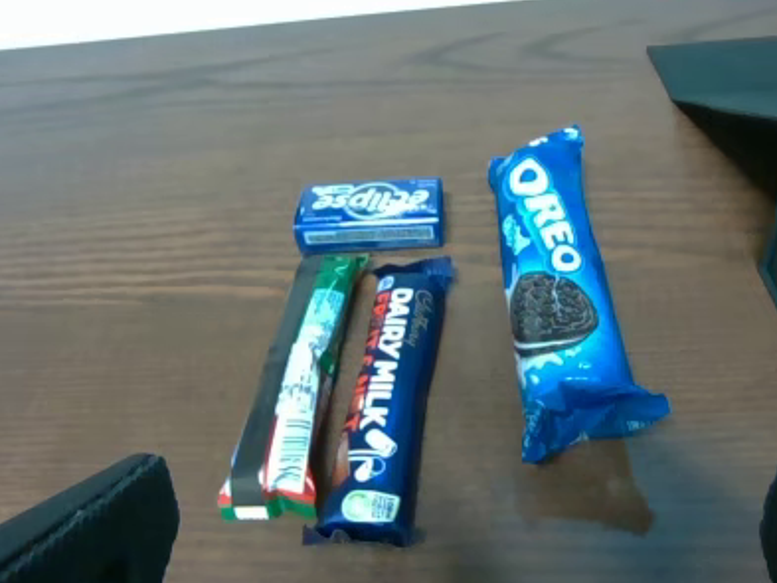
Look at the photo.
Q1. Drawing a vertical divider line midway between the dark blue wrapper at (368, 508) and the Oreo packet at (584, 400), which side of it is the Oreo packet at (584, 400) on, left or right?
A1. right

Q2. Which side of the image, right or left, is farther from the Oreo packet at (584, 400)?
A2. left

